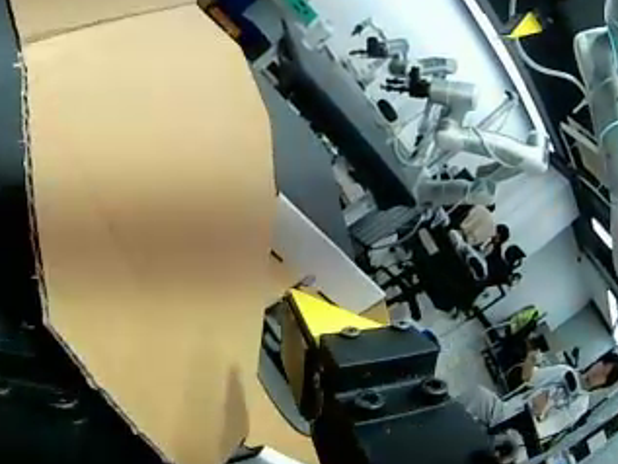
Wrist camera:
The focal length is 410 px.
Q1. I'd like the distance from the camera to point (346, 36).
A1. 14.6 ft

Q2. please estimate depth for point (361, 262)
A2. 6.7 ft

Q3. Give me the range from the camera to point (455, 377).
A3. 12.6 ft

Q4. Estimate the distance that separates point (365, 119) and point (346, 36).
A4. 10.7 ft

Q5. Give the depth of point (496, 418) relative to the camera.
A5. 6.4 ft

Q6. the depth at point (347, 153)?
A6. 4.6 ft

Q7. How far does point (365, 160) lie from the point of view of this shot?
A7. 4.7 ft

